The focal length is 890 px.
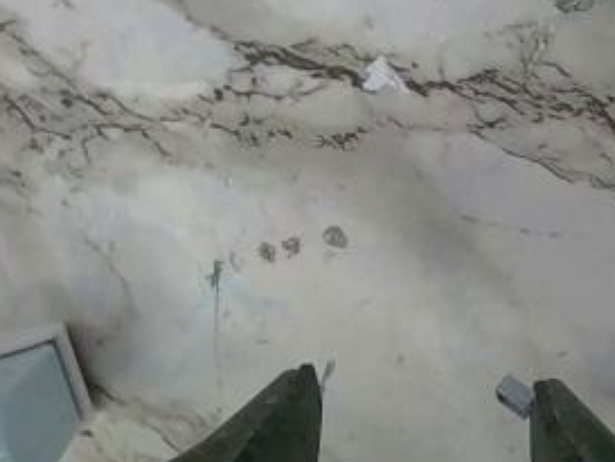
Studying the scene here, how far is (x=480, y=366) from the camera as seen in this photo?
0.19 metres

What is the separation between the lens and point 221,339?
0.736 feet

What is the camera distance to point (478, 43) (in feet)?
0.57

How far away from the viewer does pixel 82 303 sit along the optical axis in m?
0.24

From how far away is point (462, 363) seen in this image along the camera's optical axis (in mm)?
192

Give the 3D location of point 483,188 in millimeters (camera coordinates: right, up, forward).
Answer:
(36, 9, 181)

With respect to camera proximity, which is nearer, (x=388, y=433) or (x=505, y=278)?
(x=505, y=278)

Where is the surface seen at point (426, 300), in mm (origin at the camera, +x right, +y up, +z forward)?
(26, -15, 193)

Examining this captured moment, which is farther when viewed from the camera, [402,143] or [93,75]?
[93,75]

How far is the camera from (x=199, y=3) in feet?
0.68

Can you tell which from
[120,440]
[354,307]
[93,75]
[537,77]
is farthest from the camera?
[120,440]

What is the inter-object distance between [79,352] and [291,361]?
0.219ft

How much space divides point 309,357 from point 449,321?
0.04 metres

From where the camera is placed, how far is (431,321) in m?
0.19

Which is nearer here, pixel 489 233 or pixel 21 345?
pixel 489 233

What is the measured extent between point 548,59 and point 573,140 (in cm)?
1.6

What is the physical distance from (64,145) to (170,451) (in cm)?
8.4

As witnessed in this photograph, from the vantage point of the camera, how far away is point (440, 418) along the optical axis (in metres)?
0.20

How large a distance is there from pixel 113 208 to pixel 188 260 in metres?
0.02

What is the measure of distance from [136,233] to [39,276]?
0.122 ft

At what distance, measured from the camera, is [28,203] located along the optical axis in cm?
24.6

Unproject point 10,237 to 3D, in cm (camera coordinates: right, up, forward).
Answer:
(-7.8, -0.2, 25.3)

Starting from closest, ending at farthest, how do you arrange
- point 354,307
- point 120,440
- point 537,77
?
point 537,77, point 354,307, point 120,440
